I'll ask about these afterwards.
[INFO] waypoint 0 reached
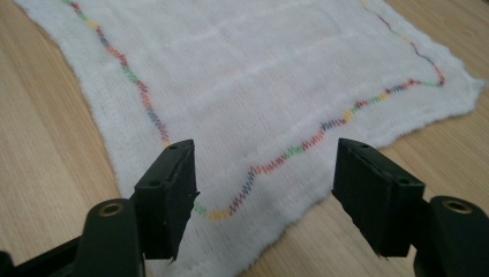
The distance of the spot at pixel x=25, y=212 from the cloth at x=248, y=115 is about 4.9 inches.
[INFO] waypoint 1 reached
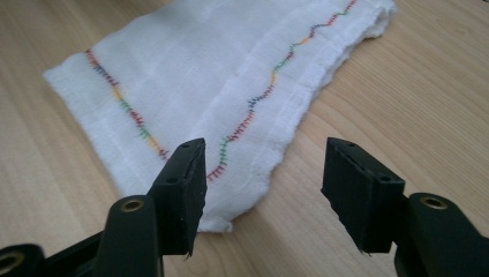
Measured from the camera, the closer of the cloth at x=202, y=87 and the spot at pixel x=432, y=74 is the cloth at x=202, y=87.
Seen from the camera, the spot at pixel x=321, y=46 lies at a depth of 7.8 inches.
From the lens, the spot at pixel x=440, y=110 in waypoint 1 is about 7.4 inches away.
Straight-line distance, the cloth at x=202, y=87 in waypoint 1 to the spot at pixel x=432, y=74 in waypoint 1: 7.5 inches.
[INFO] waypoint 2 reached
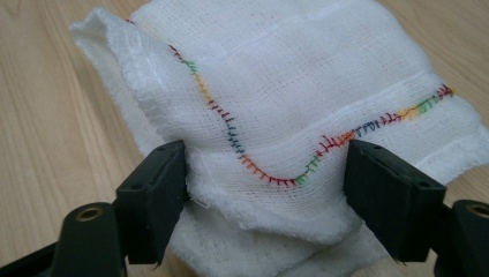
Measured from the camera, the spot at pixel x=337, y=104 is 3.9 inches away.
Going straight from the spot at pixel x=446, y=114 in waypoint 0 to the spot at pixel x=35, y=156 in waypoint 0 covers 10.5 inches.
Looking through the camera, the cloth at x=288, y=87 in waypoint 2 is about 3.9 inches away.
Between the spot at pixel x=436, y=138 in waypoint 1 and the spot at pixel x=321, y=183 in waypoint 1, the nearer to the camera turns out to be the spot at pixel x=321, y=183 in waypoint 1.
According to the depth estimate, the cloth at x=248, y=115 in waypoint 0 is 6.3 inches from the camera.
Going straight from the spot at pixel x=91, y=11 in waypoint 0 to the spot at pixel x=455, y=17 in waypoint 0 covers 12.9 inches.
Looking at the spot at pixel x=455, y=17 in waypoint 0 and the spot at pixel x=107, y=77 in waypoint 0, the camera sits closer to the spot at pixel x=107, y=77 in waypoint 0.
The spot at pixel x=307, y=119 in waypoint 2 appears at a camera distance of 3.7 inches.
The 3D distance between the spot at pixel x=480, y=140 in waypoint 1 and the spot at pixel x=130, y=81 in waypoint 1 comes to 9.9 inches.
